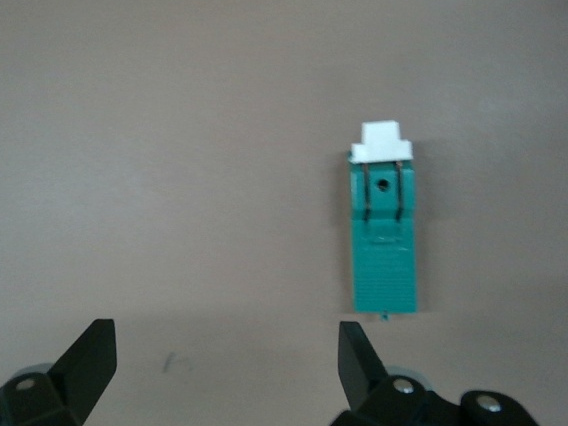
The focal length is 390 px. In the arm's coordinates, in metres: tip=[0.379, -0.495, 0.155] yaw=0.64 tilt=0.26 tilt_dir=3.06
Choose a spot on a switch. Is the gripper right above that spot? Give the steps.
Switch: pixel (385, 228)
Spot straight below the gripper: (278, 287)
Gap right in the picture: about 0.084 m
Gap up in the picture: about 0.047 m
Picture right, in the arm's axes = (cos(yaw), sin(yaw)) = (cos(0.64), sin(0.64)) = (0.802, 0.597)
Picture up, in the arm's axes = (-sin(yaw), cos(yaw)) = (-0.597, 0.802)
Move = gap right * picture right + gap up * picture up = 0.084 * (0.802, 0.597) + 0.047 * (-0.597, 0.802) = (0.039, 0.088) m
Target = tip + move = (0.379, -0.495) + (0.039, 0.088) = (0.418, -0.407) m
Distance to move = sqrt(0.039^2 + 0.088^2) = 0.096 m
Lined up (within 0.02 m)? 0.096 >= 0.02, so no
